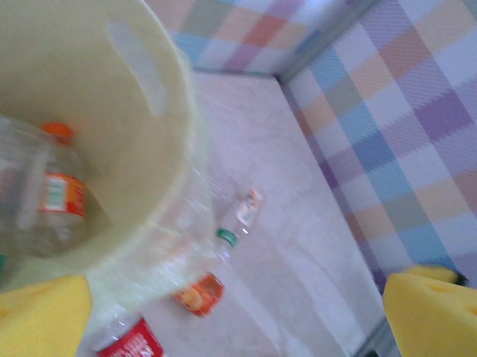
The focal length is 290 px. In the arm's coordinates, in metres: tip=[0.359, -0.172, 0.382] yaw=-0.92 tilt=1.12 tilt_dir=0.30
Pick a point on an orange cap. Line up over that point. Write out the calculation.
Orange cap: pixel (57, 132)
Spot straight below the gripper: (61, 340)
Gap right in the image ≈ -0.075 m
Gap up in the image ≈ 0.199 m
Image right, in the arm's axes = (cos(yaw), sin(yaw)) = (cos(-0.92), sin(-0.92)) = (0.606, -0.796)
Image up, in the arm's axes = (-sin(yaw), cos(yaw)) = (0.796, 0.606)
Move = gap right × image right + gap up × image up = -0.075 × (0.606, -0.796) + 0.199 × (0.796, 0.606) = (0.113, 0.180) m
New position = tip + move = (0.359, -0.172) + (0.113, 0.180) = (0.472, 0.008) m
Distance to move = √(0.113² + 0.180²) = 0.213 m
Lined up to begin with (within 0.02 m)? 0.213 ≥ 0.02, so no
